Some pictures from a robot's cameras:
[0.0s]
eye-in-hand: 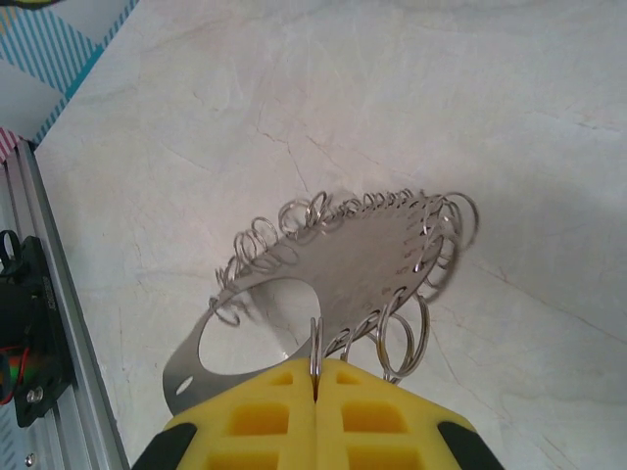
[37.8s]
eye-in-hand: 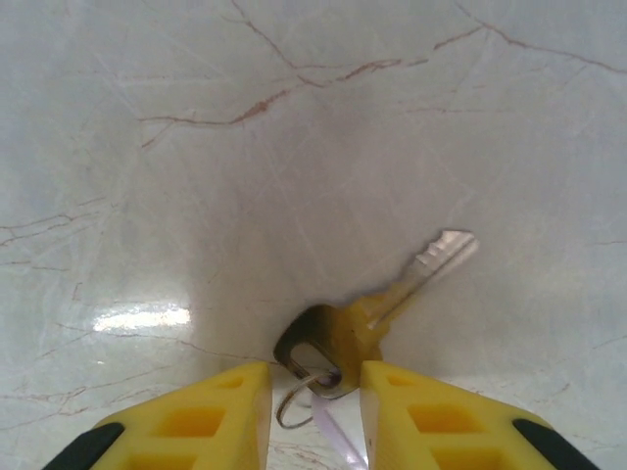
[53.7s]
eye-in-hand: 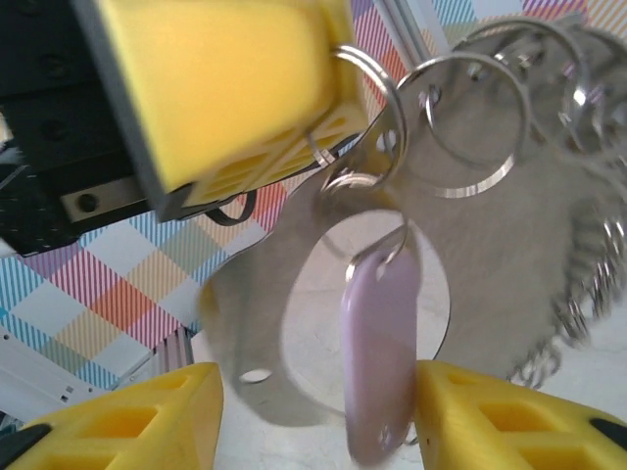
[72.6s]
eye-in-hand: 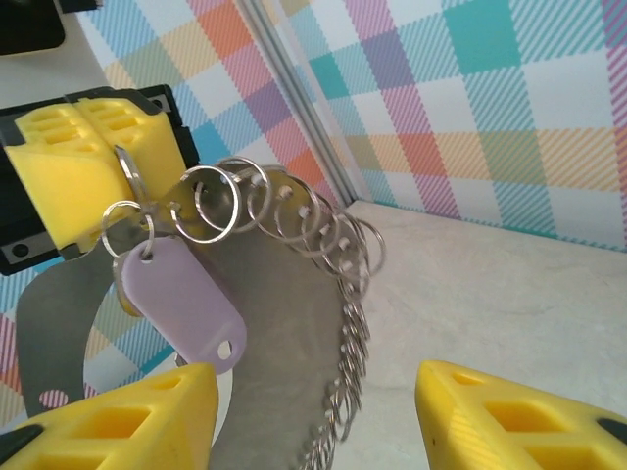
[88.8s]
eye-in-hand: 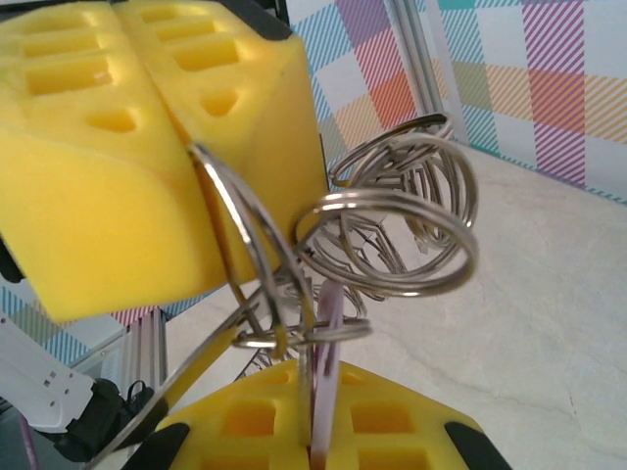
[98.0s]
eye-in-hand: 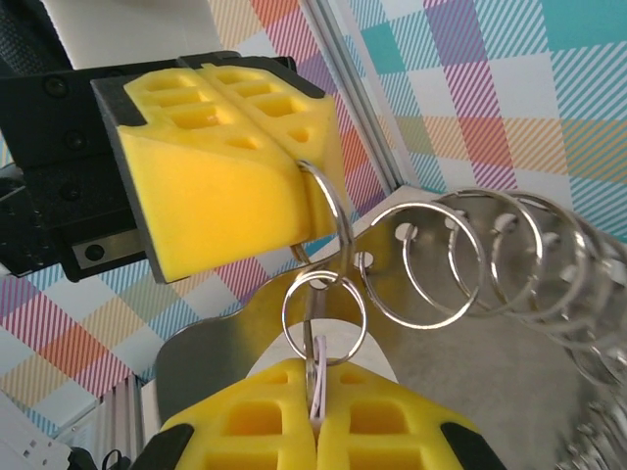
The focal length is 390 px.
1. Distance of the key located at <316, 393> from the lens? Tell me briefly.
2.8 inches, roughly.
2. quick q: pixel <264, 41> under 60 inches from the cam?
Yes
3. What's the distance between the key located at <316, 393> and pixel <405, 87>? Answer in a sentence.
That's roughly 28.5 inches.
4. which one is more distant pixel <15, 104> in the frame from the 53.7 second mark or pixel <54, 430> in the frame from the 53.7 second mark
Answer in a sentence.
Pixel <15, 104> in the frame from the 53.7 second mark sits farther back.
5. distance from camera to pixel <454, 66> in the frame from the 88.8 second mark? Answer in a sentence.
It's 27.5 inches away.
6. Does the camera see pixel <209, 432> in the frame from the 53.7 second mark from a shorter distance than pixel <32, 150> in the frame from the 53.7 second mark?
Yes
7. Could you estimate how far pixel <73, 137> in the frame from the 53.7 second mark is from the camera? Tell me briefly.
4.3 inches from the camera.
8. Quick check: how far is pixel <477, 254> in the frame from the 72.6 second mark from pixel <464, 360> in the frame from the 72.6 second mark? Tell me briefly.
Around 7.9 inches, point to point.
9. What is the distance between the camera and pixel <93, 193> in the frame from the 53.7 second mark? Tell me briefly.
About 4.7 inches from the camera.
